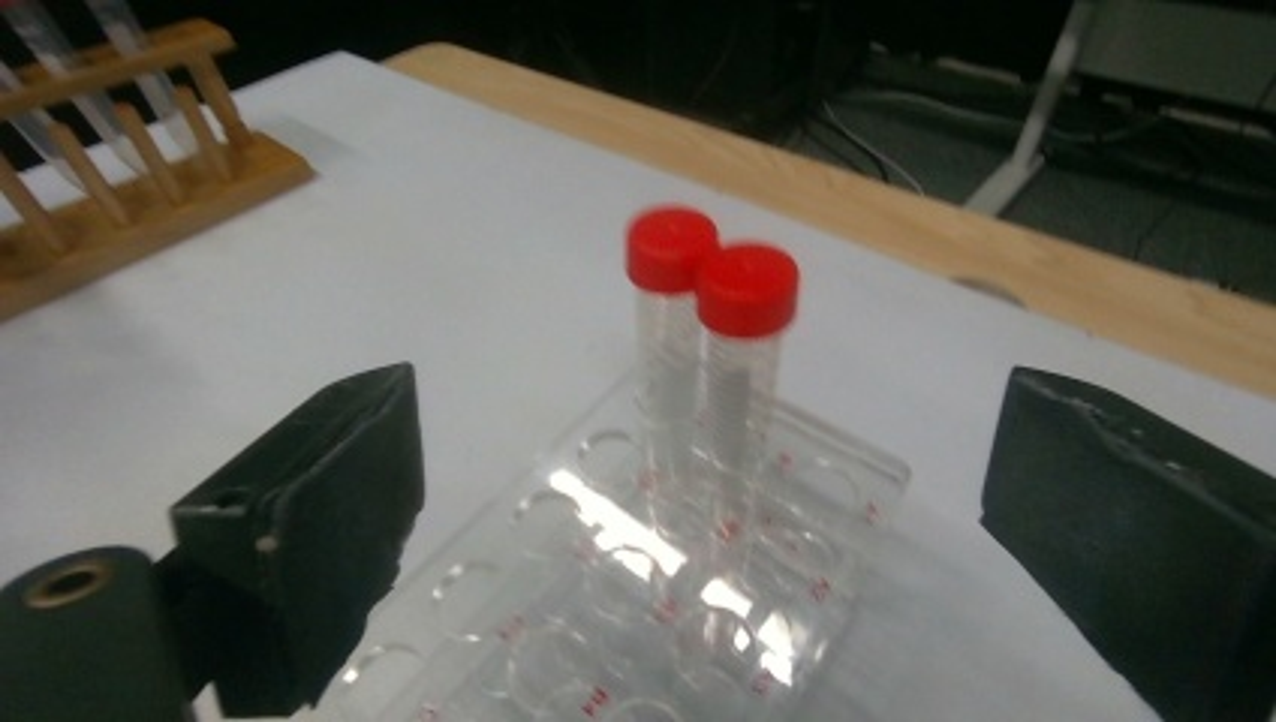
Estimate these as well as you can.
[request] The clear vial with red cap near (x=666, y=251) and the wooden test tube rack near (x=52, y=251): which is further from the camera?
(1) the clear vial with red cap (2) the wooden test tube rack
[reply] (2)
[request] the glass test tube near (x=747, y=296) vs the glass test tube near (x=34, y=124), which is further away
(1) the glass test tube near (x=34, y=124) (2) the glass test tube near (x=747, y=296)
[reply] (1)
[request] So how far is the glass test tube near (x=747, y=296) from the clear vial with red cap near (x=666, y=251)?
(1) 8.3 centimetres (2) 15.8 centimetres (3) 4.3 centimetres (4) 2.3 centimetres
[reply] (4)
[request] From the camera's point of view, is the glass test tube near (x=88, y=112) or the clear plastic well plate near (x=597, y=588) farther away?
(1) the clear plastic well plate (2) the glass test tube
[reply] (2)
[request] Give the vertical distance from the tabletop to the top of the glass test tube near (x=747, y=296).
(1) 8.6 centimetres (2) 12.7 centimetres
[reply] (2)
